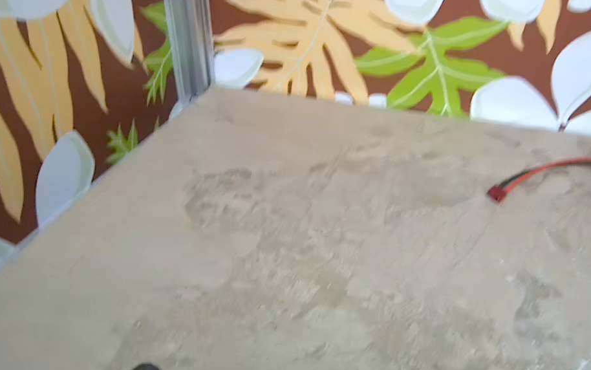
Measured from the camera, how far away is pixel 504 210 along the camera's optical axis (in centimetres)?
34.8

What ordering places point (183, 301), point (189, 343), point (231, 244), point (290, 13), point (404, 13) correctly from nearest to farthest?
point (189, 343) → point (183, 301) → point (231, 244) → point (404, 13) → point (290, 13)

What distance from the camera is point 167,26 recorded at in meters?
0.55

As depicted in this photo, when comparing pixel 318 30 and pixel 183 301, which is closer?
pixel 183 301

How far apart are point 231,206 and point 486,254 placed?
0.20m

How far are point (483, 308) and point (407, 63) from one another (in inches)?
12.87

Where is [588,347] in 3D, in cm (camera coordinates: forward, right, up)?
(24.5, 17.8, -9.3)

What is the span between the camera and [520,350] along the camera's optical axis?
0.812 ft

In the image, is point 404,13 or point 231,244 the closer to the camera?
point 231,244

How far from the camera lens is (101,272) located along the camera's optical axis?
319mm

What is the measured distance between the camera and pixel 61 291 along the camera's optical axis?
30.9 cm

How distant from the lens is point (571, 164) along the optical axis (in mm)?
398

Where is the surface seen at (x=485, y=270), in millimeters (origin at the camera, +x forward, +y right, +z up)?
(297, 136, -57)

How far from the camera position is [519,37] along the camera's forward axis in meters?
0.46

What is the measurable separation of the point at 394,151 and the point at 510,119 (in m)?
0.20

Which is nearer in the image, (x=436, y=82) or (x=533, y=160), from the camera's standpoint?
(x=533, y=160)

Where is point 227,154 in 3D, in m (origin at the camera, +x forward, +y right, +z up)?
(0.433, -0.060, 0.029)

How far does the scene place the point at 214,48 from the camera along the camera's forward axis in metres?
0.59

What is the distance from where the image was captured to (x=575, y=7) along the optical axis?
42.2 centimetres

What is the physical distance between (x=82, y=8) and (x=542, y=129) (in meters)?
0.51

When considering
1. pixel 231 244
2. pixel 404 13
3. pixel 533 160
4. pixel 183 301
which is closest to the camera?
pixel 183 301

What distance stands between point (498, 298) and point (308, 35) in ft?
1.24

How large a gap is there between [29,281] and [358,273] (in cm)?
20.7
